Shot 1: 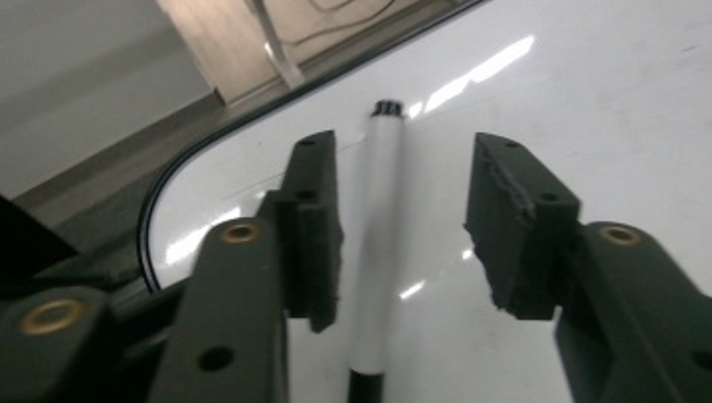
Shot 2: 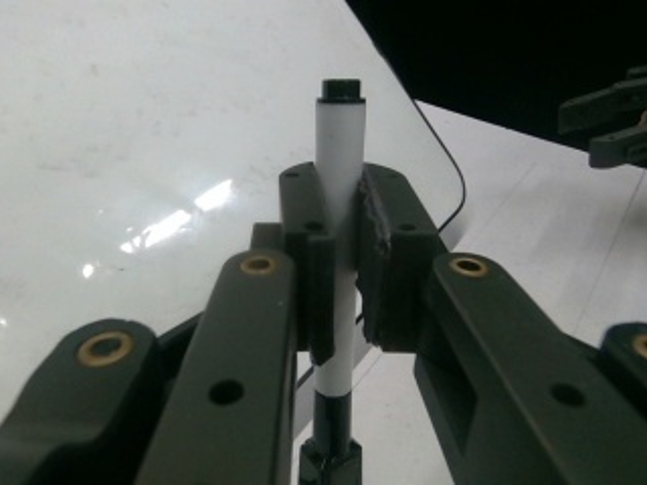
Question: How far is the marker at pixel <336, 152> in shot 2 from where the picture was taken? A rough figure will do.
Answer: roughly 100 mm

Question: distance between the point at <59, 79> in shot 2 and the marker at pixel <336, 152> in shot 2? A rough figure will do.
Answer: roughly 176 mm

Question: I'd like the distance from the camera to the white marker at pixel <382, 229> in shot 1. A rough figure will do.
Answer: roughly 122 mm

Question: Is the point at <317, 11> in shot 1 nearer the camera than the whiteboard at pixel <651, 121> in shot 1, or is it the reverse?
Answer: the whiteboard at pixel <651, 121> in shot 1

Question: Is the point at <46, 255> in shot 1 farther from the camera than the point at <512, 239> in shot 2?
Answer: yes

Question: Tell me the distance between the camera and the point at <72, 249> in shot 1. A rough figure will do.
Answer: roughly 1193 mm

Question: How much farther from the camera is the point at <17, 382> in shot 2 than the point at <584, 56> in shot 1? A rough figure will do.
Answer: 22 mm

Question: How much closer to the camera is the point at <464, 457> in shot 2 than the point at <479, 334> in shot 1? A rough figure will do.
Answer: 64 mm

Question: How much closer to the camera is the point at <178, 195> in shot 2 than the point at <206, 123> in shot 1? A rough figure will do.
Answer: 1295 mm

